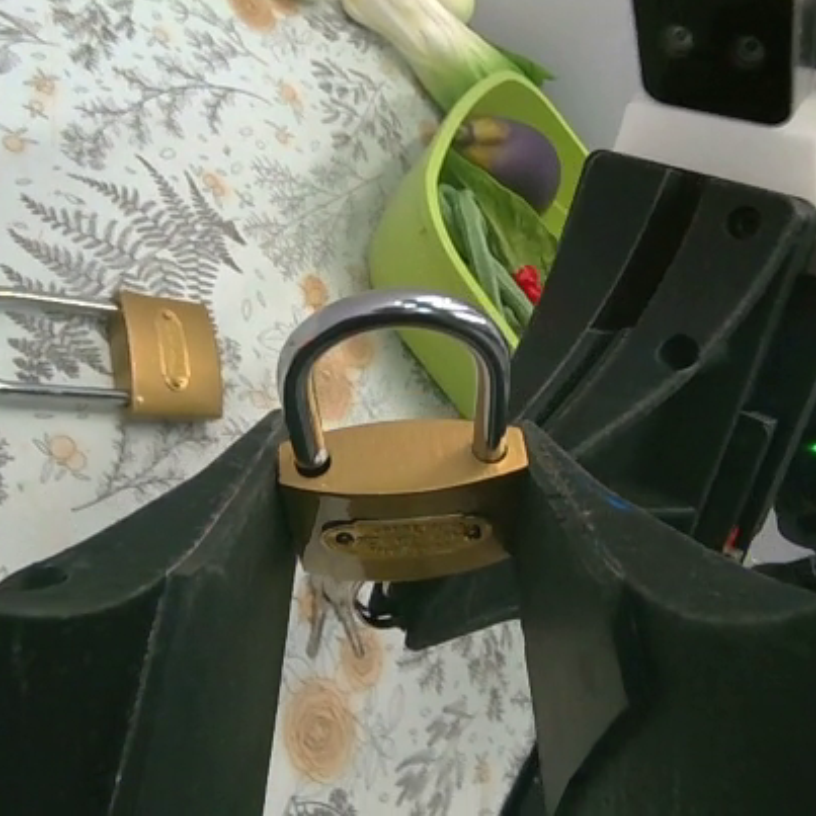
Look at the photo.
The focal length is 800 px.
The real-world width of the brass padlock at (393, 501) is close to 4 centimeters.
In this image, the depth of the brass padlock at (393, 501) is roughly 11 centimeters.
